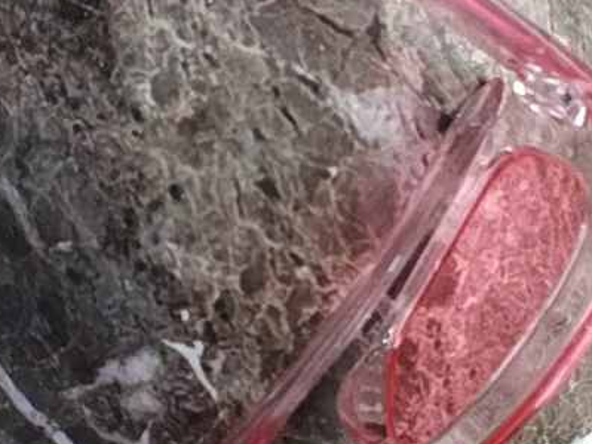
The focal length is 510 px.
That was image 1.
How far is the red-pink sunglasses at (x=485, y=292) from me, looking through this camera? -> 10.2 centimeters
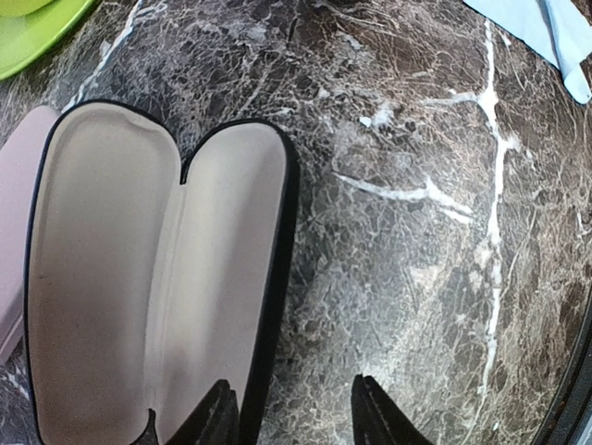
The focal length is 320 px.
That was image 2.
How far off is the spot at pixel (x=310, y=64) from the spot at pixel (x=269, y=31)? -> 3.1 centimeters
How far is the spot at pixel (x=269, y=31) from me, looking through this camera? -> 15.0 centimeters
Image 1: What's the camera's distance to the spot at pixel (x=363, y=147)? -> 9.1 centimeters
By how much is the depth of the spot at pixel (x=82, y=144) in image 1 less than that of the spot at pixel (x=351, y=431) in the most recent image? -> 4.4 centimeters
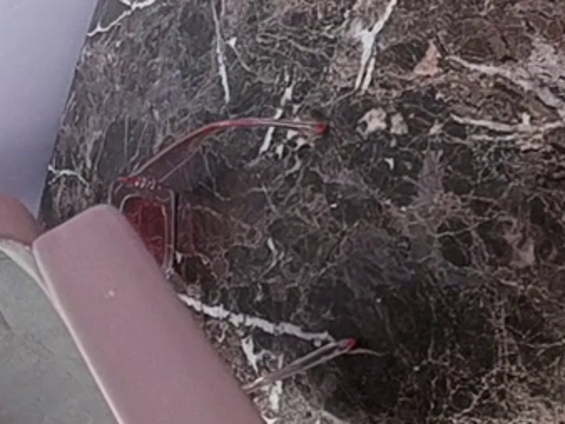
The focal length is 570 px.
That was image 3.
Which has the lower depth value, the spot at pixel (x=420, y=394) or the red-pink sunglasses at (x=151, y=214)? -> The spot at pixel (x=420, y=394)
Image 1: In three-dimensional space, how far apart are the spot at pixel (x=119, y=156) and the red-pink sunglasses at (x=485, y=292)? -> 7.8 centimeters
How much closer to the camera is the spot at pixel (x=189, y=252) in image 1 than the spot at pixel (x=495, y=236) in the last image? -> 9.2 centimeters
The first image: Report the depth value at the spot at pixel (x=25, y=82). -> 8.5 centimeters
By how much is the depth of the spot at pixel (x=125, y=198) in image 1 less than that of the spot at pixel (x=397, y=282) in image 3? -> 12.8 centimeters
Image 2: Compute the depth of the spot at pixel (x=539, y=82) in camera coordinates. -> 14.4 centimeters
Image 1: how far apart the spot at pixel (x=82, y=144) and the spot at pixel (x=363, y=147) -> 5.2 centimeters
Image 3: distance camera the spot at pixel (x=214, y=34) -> 37.0 centimeters
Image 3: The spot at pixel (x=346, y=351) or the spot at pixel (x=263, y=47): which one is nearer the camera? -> The spot at pixel (x=346, y=351)
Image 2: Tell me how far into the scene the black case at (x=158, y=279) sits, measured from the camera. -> 12.7 centimeters
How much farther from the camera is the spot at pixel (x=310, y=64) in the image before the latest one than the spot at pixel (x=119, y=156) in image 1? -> 5.7 centimeters
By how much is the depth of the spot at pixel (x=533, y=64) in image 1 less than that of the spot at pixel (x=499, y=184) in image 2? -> 5.3 centimeters
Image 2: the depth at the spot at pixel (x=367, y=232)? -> 14.0 centimeters
